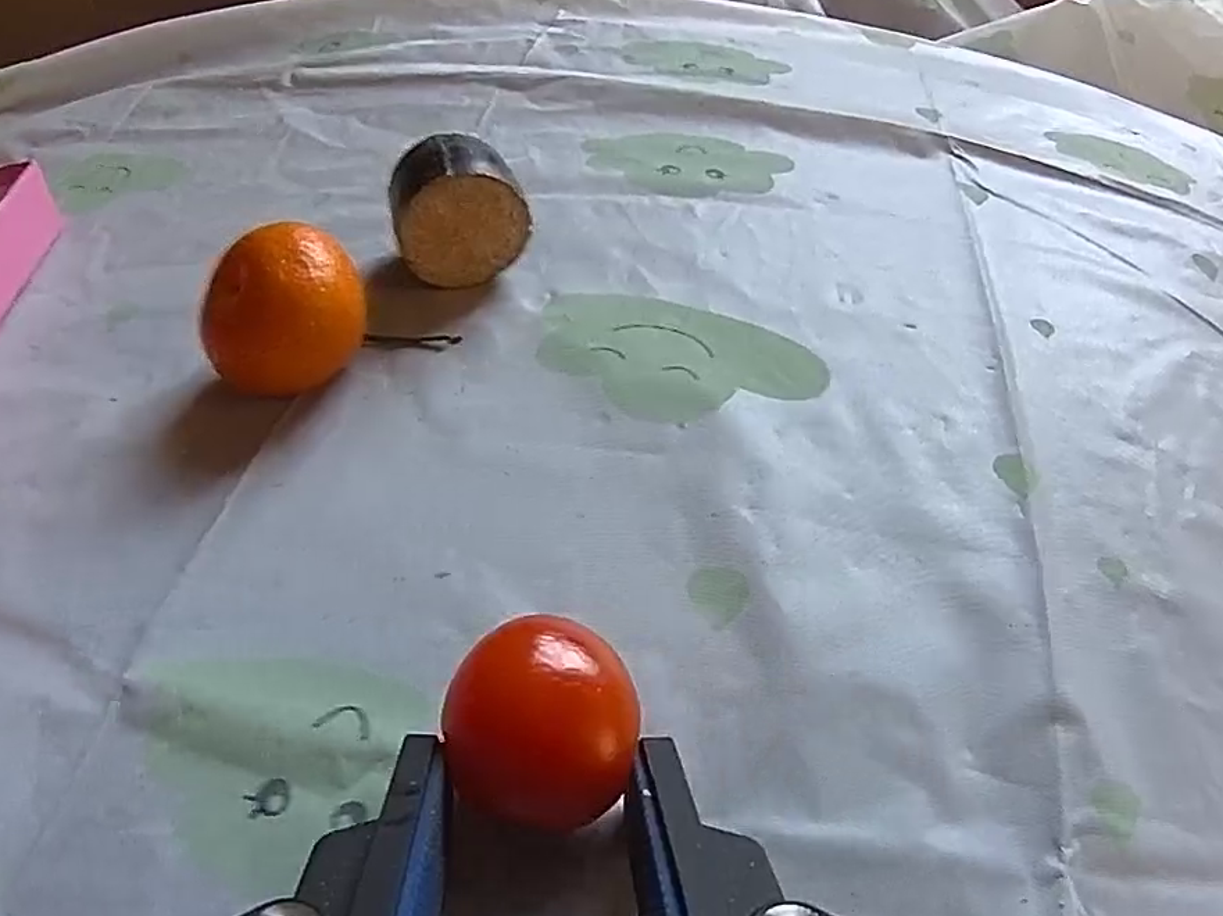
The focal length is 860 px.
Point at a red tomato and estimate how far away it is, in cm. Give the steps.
Location: (543, 711)
Edge pixels: (517, 824), (564, 620)
Span in the image = sqrt((564 - 517)**2 + (824 - 620)**2) = 209 px
True span ~ 2.9 cm
Depth = focal length * true span / span in the image = 860 * 2.9 / 209 = 11.9 cm
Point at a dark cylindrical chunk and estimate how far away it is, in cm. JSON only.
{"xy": [458, 204], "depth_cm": 20.0}
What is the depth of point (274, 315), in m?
0.174
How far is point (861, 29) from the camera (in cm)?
35.1
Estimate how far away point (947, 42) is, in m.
0.457
